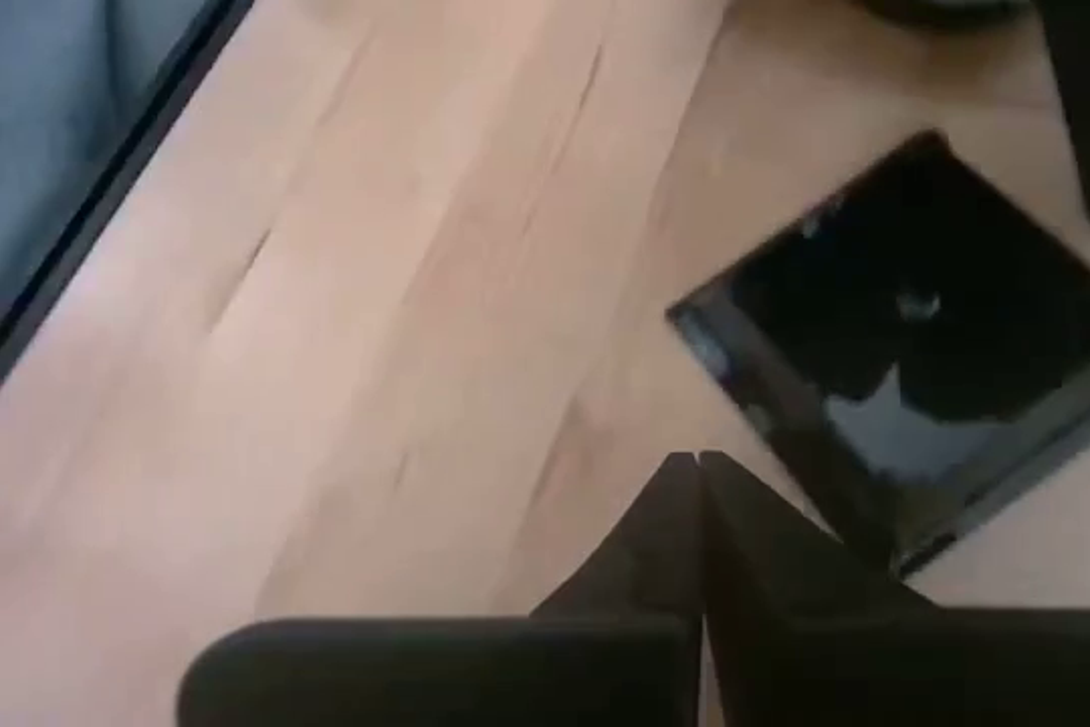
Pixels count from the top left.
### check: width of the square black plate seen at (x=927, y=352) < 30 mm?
no

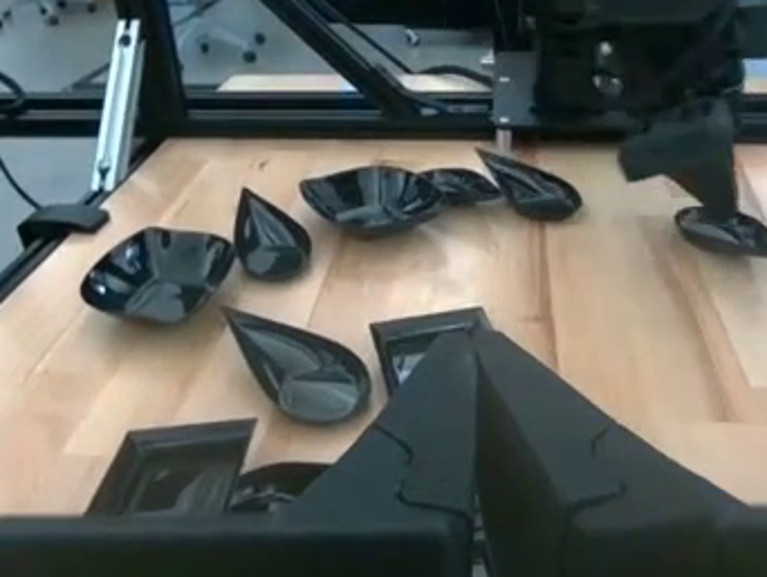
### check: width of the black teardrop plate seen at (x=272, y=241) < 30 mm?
no

